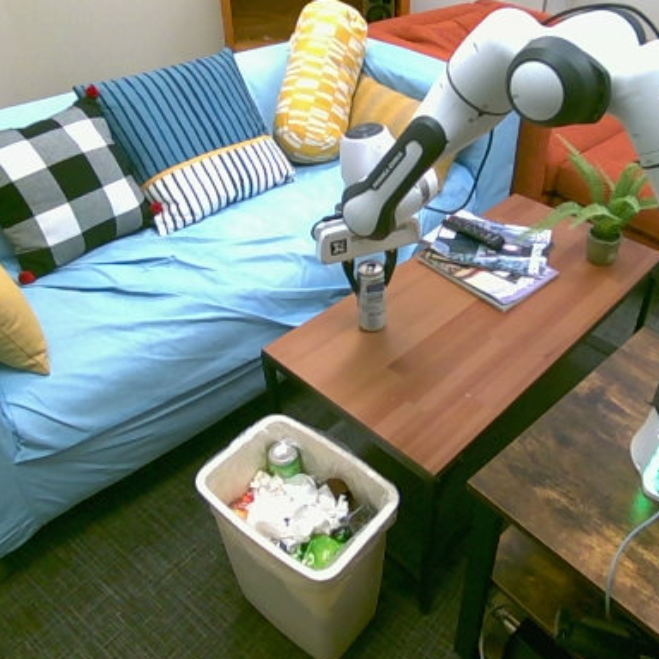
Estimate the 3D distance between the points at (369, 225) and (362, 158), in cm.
13.3
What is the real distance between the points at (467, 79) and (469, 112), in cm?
4.5
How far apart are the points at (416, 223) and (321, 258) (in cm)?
18.5
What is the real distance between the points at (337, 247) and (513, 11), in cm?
54.3
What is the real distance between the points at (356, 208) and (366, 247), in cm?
21.8
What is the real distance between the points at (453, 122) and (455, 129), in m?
0.010
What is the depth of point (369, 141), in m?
1.109
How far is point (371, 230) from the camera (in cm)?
106.2
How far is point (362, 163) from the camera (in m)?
1.127
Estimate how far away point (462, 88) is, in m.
0.909
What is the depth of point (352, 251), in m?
1.259
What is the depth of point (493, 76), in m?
0.872
